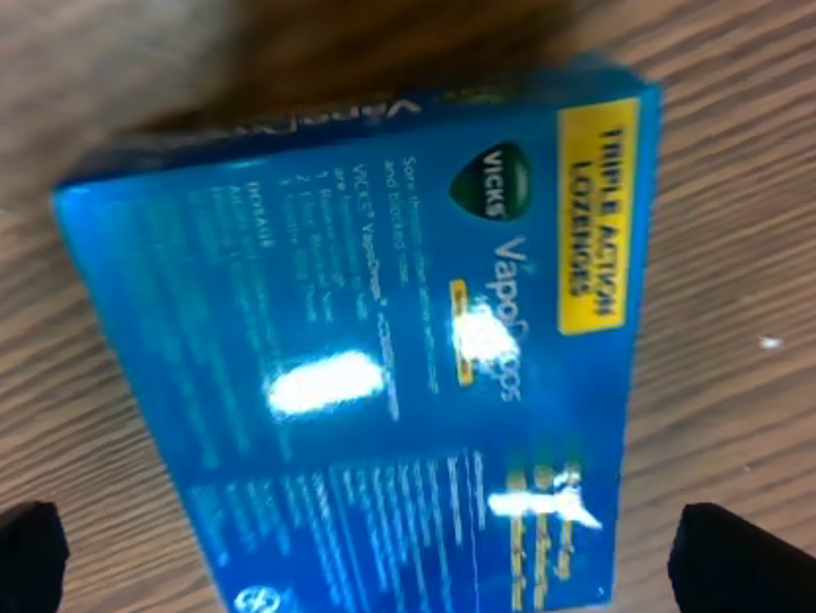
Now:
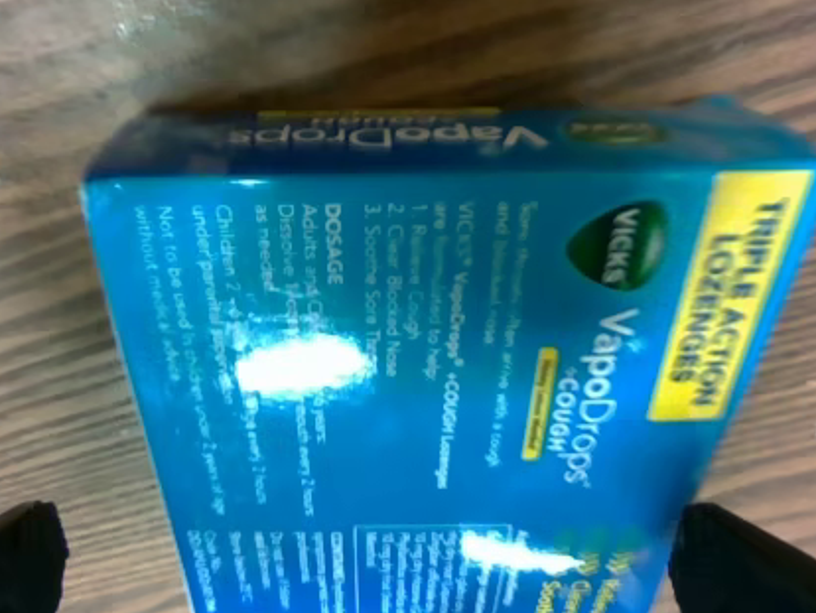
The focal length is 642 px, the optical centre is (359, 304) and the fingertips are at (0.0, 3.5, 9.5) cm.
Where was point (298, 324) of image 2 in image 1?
[245, 286]
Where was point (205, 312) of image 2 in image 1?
[167, 287]
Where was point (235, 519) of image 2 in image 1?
[227, 472]
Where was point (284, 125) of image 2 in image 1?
[215, 128]
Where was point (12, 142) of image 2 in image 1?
[4, 178]
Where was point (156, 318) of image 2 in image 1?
[129, 297]
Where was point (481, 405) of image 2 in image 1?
[412, 338]
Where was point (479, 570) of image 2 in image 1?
[449, 496]
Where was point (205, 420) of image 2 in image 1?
[185, 382]
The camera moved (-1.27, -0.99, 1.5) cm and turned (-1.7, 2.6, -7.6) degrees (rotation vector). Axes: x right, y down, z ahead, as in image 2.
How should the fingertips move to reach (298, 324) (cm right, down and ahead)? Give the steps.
Match in image 1: (245, 286)
Lens distortion: small
Without the rotation = (245, 286) rotated by (1.7, -2.6, 7.6) degrees = (219, 250)
Shift in x = 219 - 298 = -79 px
Pixels from centre = 219 - 359 = -140 px
Depth = (focal length · move right - pixels from centre · move ahead) / shift = (642 · (-1.27) - (-140) · 1.5) / (-79) = (-815.34 - (-210)) / (-79) = -605.34 / (-79) = 7.7 cm
Right of the camera = (x - centre x) · depth / focal length = (298 - 359) · 7.7 / 642 = -0.7 cm
Down from the camera = (y - centre y) · depth / focal length = (324 - 304) · 7.7 / 642 = 0.2 cm
From the fingertips = (right, down, depth) - fingertips = (-0.7, 0.2, 7.7) - (0.0, 3.5, 9.5) = (-0.7, -3.3, -1.8) cm
Would closing now pinch that exact spot? no
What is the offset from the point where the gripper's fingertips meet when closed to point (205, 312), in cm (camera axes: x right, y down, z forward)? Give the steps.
Match in image 1: (167, 287)
Lens distortion: small
Without the rotation = (167, 287) rotated by (1.7, -2.6, 7.6) degrees = (140, 240)
Shift in y = 240 - 312 = -72 px
Pixels from centre = 240 - 304 = -64 px
Depth = (focal length · move down - pixels from centre · move ahead) / shift = (642 · (-0.99) - (-64) · 1.5) / (-72) = (-635.58 - (-96)) / (-72) = -539.58 / (-72) = 7.5 cm
Right of the camera = (x - centre x) · depth / focal length = (205 - 359) · 7.5 / 642 = -1.8 cm
Down from the camera = (y - centre y) · depth / focal length = (312 - 304) · 7.5 / 642 = 0.1 cm
From the fingertips = (right, down, depth) - fingertips = (-1.8, 0.1, 7.5) - (0.0, 3.5, 9.5) = (-1.8, -3.4, -2.0) cm
Would closing now pinch that exact spot? no
